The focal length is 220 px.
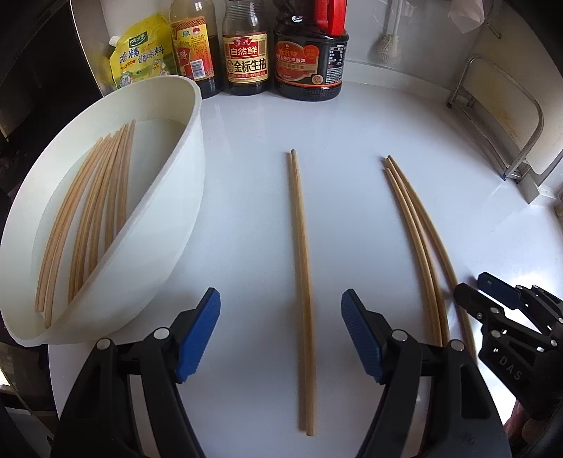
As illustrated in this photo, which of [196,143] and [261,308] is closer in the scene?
[196,143]

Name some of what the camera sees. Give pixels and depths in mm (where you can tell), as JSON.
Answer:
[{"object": "white oval tray", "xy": [190, 148], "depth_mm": 106}, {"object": "metal rack", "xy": [507, 119]}, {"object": "yellow seasoning pouch", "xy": [137, 53]}]

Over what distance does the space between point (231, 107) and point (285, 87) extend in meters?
0.080

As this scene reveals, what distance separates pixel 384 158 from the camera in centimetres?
20.6

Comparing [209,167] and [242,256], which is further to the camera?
[209,167]

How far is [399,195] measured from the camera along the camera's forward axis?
0.178 meters

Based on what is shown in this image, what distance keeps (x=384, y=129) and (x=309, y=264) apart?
0.211 meters

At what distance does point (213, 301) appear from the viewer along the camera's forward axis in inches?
4.10

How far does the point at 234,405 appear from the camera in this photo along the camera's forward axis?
106 millimetres

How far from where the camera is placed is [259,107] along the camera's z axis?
0.815 feet

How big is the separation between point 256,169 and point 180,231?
3.92 inches

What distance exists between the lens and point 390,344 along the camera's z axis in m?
0.069

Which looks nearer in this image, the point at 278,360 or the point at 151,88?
the point at 278,360

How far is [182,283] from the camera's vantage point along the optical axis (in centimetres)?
14.5

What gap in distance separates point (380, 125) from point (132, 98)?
1.057 ft

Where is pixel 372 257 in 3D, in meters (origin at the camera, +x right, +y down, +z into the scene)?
(0.070, 0.016, 0.155)

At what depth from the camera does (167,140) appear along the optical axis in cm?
18.6

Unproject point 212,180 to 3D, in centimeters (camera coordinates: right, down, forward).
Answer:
(-6.4, -5.1, 18.8)
